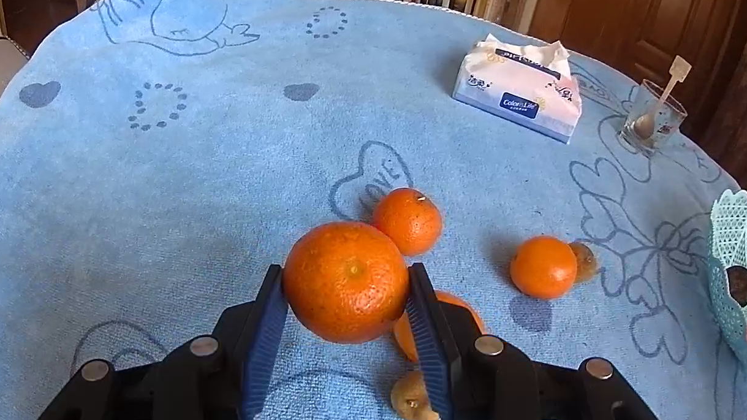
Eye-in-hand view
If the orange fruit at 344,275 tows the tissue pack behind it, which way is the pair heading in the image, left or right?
Left
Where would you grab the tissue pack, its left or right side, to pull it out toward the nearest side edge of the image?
Right
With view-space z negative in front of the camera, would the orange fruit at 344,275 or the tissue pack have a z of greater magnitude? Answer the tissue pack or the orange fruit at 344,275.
The tissue pack
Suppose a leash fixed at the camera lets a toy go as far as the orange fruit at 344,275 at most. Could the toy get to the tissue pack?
No
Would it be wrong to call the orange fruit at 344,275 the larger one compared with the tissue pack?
Yes
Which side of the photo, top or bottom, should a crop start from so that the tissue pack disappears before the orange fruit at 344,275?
Top
